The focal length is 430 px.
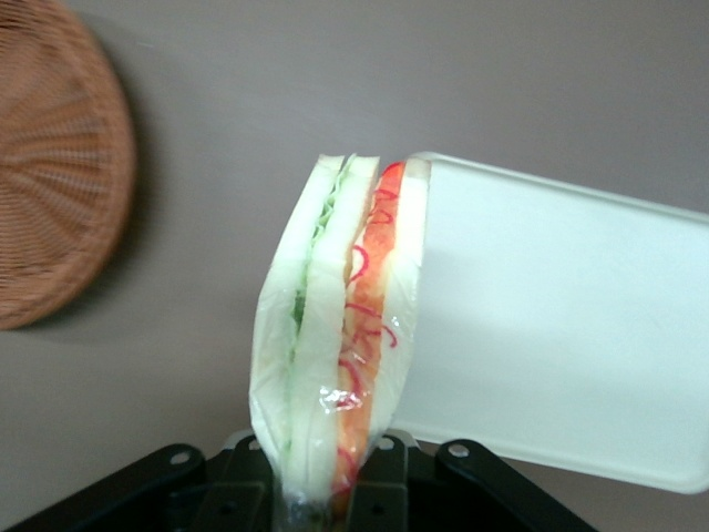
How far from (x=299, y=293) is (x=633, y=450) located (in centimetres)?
45.2

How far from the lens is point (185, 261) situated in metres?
0.400

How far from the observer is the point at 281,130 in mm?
386

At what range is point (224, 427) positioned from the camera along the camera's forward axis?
42.3 centimetres

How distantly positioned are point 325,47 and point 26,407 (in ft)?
1.464

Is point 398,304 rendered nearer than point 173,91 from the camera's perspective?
Yes

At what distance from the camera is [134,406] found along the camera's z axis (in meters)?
0.419

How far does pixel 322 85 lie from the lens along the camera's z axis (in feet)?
1.251

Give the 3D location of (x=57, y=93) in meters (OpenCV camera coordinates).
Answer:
(-0.256, -0.152, 0.364)

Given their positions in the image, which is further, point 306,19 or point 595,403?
point 595,403

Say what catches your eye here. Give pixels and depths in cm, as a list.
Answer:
- basket (50, 166): 37.4 cm
- wrapped wedge (338, 333): 11.4 cm

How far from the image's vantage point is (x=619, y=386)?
415 mm

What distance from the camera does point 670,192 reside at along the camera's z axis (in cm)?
39.3

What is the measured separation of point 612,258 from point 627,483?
230 mm

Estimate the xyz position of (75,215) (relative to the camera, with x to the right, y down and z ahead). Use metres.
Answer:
(-0.250, -0.050, 0.379)

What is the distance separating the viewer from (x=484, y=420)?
1.372 feet

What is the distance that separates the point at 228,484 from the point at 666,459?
1.613 ft
